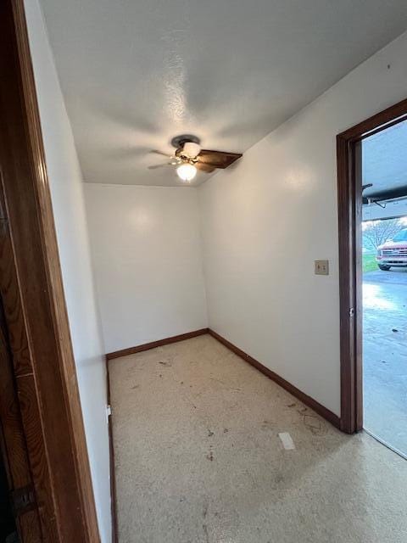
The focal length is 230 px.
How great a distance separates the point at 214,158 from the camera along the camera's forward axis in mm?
2252

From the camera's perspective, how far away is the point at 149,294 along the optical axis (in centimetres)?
323

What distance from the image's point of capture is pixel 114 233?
2951 mm

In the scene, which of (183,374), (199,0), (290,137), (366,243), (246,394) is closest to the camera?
(199,0)

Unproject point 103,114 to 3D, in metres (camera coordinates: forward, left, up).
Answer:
(1.51, 0.66, 1.04)

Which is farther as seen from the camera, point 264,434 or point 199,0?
point 264,434

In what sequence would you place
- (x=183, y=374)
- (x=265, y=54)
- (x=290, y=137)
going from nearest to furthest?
1. (x=265, y=54)
2. (x=290, y=137)
3. (x=183, y=374)

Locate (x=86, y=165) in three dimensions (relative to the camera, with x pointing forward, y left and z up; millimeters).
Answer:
(2275, 1168, 1059)

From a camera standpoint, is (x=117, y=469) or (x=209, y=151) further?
(x=209, y=151)

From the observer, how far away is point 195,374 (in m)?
2.53

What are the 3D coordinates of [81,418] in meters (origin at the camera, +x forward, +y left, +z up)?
(0.66, 0.35, -0.42)

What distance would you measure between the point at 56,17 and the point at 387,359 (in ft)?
11.8

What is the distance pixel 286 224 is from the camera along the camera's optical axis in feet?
6.36

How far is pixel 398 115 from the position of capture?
1.16 meters

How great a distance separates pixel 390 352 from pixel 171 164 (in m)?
3.16

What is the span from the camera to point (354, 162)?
144 cm

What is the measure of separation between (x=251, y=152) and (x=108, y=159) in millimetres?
1373

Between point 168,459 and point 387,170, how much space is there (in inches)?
165

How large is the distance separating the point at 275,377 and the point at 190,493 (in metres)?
1.25

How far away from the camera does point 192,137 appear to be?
1907 millimetres

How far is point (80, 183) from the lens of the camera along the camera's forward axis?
2148 millimetres

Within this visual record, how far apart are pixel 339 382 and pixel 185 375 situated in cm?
151

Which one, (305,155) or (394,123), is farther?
(305,155)
